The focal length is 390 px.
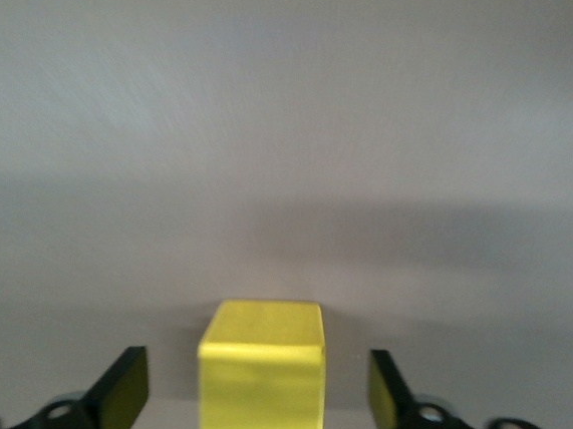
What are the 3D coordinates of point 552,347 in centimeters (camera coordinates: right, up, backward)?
(13.9, -6.9, -19.9)

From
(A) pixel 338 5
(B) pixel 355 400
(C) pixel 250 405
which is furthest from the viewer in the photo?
(B) pixel 355 400

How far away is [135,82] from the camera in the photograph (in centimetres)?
18.6

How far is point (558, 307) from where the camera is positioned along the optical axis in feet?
0.644

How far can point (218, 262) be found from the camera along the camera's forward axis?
198 mm

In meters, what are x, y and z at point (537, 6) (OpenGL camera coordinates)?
(0.115, 0.095, -0.176)

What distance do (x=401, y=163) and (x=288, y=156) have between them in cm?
5.5

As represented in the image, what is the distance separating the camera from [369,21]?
17.9 cm

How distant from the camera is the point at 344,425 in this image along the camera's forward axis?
0.686 feet

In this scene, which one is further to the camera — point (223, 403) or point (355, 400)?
point (355, 400)

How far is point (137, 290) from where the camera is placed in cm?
20.1

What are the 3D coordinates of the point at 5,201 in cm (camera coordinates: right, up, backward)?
(-14.3, 0.6, -19.6)

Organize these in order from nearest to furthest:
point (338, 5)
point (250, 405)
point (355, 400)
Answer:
point (250, 405) → point (338, 5) → point (355, 400)

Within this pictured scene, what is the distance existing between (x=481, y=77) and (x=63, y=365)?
0.259 metres

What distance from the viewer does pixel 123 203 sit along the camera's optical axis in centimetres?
19.5

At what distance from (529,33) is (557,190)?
2.98 inches

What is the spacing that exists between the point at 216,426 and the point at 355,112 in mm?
150

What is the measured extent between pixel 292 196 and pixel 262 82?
5.6cm

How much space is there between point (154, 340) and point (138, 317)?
0.048 feet

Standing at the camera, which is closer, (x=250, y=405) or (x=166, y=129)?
(x=250, y=405)

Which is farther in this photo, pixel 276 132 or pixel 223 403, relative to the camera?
pixel 276 132

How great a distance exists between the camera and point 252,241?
0.196 metres

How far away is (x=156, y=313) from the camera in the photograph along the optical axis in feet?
0.664
